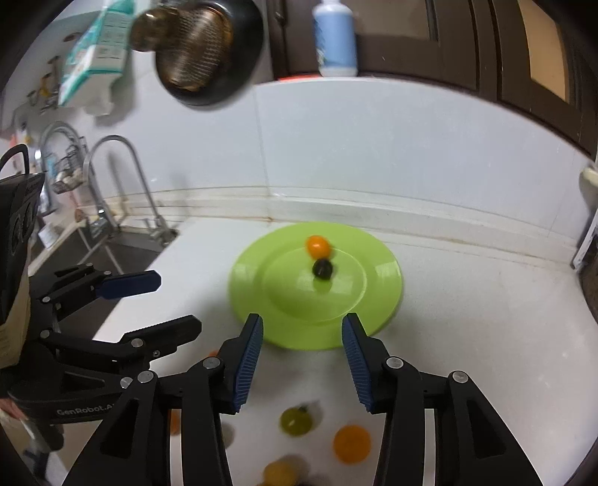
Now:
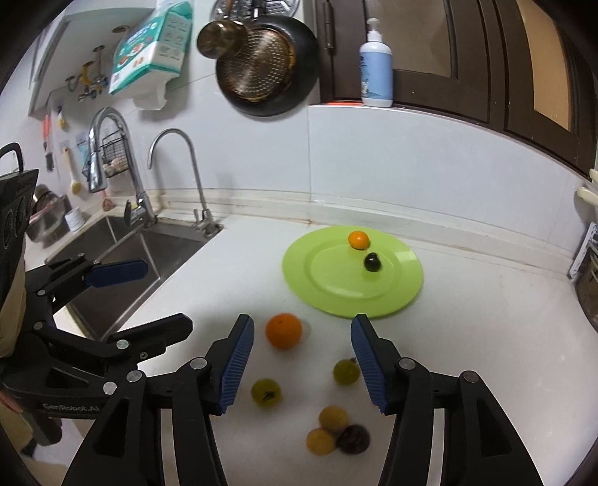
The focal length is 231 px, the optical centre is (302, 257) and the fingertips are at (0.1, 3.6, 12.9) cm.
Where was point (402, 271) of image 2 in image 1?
[377, 273]
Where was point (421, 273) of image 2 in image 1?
[400, 273]
